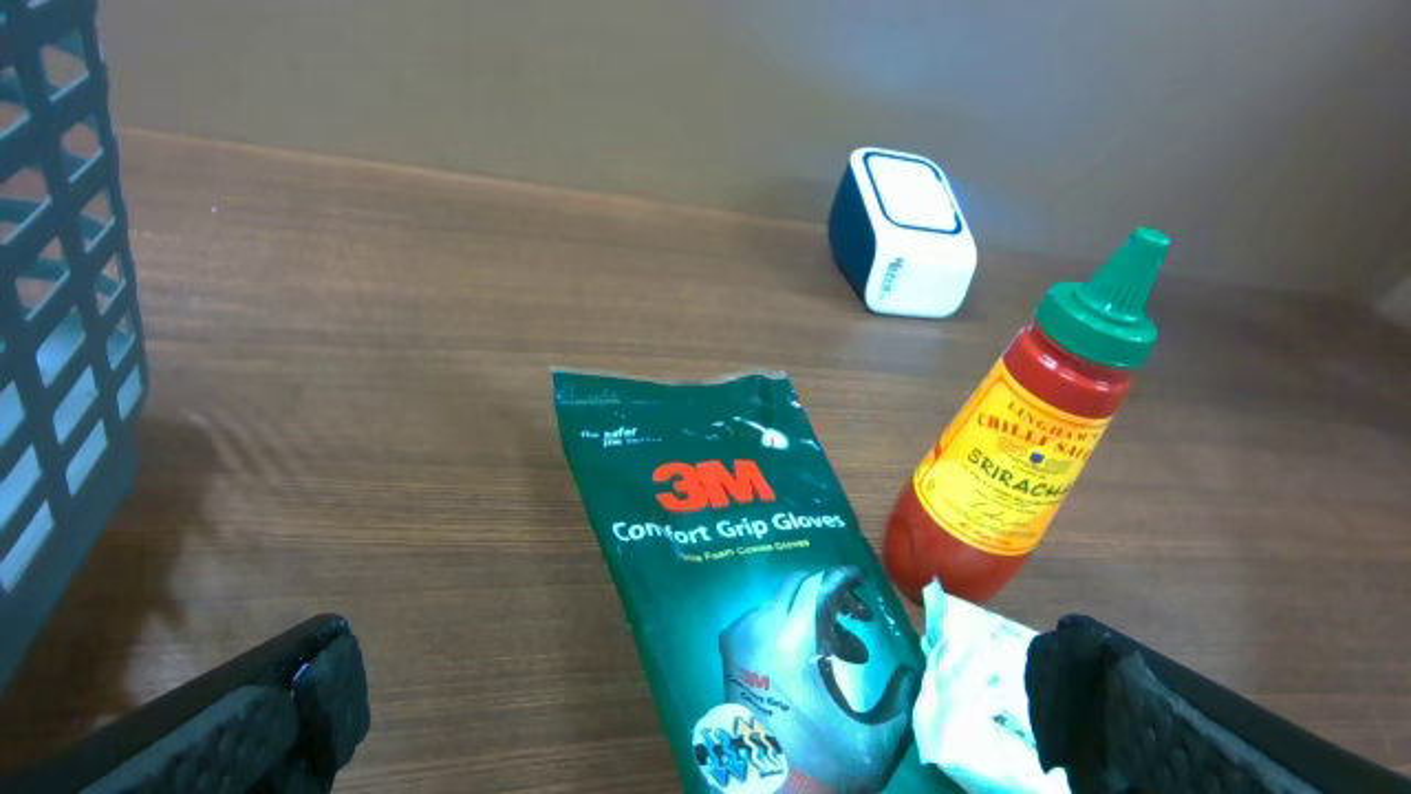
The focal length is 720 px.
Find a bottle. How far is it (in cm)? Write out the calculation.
Location: (982, 497)
Edges: (913, 598), (1165, 233)
Span in pixels = √((1165 − 913)² + (598 − 233)²) = 444 px
Physical span ≈ 18.2 cm
Depth = focal length × physical span ÷ span in pixels = 720 × 18.2 ÷ 444 = 29.5 cm
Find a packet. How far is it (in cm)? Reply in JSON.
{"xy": [766, 618], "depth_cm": 28.2}
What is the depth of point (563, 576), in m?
0.300
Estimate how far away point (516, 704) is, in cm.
25.3
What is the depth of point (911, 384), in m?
0.484
